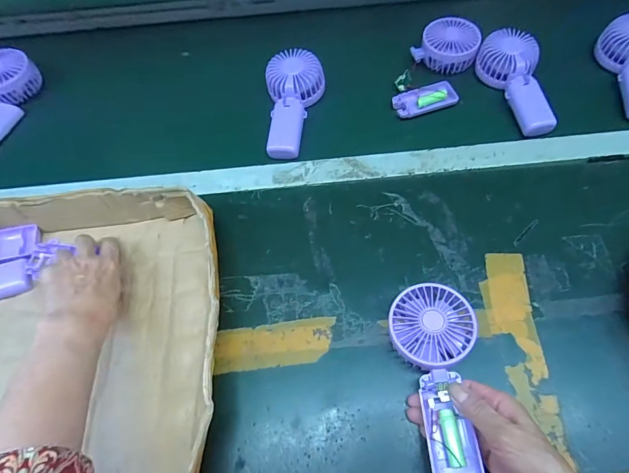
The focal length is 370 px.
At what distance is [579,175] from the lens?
0.48 m

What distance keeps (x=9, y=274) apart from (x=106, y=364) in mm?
183

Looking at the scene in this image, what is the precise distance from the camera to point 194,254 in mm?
462

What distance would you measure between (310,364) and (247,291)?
0.12 m

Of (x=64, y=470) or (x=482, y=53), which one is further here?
(x=482, y=53)

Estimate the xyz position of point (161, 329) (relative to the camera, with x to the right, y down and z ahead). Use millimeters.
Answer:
(-171, 107, 424)

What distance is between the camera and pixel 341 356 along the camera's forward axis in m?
0.39

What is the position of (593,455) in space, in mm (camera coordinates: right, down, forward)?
(267, 210, 313)

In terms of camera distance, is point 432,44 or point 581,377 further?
point 432,44

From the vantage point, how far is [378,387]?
0.37 m

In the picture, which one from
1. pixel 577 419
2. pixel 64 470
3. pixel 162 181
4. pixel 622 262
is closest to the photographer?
pixel 64 470

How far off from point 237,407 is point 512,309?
322 mm

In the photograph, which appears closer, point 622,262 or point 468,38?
point 622,262

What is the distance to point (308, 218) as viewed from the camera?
1.598 feet

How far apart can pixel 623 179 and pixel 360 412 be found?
46.2cm

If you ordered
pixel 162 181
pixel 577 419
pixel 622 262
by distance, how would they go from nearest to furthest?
pixel 577 419 < pixel 622 262 < pixel 162 181

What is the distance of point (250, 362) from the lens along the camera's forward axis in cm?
40.3

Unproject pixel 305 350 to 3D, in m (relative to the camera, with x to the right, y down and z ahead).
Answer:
(-0.010, 0.128, 0.400)

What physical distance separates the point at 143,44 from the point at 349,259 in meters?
0.66

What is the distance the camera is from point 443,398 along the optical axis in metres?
0.33

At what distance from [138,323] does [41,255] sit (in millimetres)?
171

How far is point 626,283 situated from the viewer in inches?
15.56

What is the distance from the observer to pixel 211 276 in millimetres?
400
